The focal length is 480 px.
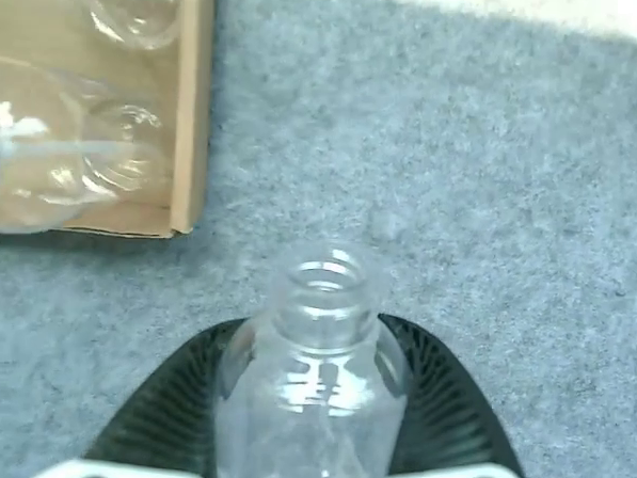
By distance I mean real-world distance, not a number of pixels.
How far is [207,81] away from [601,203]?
0.17 meters

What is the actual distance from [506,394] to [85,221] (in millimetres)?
193

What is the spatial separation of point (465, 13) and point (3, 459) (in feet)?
0.92

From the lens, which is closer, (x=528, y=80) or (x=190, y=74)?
(x=190, y=74)

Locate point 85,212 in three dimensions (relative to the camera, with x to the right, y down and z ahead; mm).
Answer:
(-82, -9, 174)

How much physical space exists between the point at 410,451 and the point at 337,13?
0.16m

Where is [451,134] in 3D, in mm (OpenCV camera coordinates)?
(55, -43, 196)

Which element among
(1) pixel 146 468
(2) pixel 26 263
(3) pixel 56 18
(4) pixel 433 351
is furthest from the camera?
(2) pixel 26 263

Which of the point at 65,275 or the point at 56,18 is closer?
the point at 56,18

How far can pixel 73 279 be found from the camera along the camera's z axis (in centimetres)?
20.5

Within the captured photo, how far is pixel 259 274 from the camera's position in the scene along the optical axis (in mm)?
207

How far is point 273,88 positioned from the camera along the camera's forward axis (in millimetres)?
190

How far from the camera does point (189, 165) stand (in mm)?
155

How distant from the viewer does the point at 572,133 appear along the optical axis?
19.7cm

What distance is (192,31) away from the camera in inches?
5.86

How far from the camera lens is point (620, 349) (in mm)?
220

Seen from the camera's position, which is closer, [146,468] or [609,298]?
[146,468]

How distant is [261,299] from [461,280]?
0.09 m

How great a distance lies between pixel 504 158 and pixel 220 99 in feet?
0.39

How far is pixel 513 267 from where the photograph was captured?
209 millimetres

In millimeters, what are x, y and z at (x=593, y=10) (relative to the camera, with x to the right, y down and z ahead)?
(109, -91, 187)

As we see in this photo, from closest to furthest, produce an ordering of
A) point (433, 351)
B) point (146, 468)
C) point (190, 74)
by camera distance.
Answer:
1. point (146, 468)
2. point (433, 351)
3. point (190, 74)

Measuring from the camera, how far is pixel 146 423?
8.5cm
